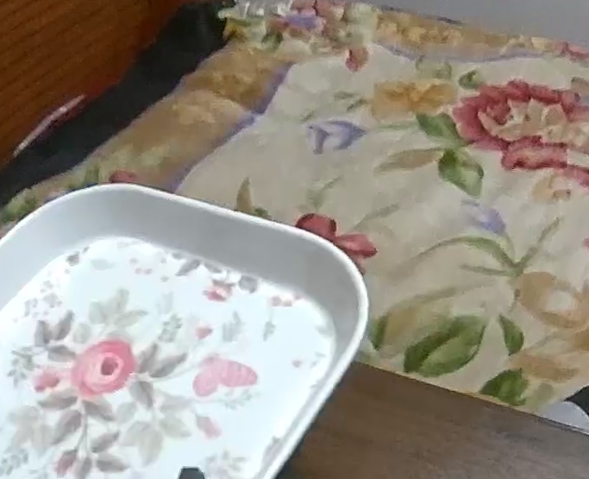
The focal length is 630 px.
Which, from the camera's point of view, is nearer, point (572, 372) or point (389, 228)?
point (572, 372)

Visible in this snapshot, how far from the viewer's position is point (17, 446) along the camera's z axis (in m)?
0.160

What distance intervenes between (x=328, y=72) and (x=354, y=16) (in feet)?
0.704

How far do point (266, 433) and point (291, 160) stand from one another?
2.406ft

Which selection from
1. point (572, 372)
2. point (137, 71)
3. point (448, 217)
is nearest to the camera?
point (572, 372)

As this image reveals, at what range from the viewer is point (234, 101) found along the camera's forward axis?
0.986m

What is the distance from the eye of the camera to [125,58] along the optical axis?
1.080 meters

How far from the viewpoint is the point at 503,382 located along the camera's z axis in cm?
56.5

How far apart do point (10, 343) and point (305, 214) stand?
609 mm

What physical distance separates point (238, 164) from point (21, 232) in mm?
676

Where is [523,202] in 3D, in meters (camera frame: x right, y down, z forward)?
(0.285, -0.052, 0.754)

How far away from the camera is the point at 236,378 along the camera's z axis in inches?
6.56

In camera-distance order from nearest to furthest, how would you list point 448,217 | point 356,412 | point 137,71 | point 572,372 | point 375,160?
1. point 356,412
2. point 572,372
3. point 448,217
4. point 375,160
5. point 137,71

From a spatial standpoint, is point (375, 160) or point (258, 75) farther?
point (258, 75)

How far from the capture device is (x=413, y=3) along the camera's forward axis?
184.3cm

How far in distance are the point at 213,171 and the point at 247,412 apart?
2.373ft

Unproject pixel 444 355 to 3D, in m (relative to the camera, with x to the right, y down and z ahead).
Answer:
(0.147, 0.109, 0.597)

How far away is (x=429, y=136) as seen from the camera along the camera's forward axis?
0.887 m

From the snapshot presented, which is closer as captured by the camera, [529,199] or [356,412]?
[356,412]

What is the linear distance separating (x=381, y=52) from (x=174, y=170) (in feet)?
1.538

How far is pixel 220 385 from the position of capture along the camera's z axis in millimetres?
166

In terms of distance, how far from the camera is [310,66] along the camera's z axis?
1060 mm

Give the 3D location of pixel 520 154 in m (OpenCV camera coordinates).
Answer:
(0.312, -0.125, 0.837)
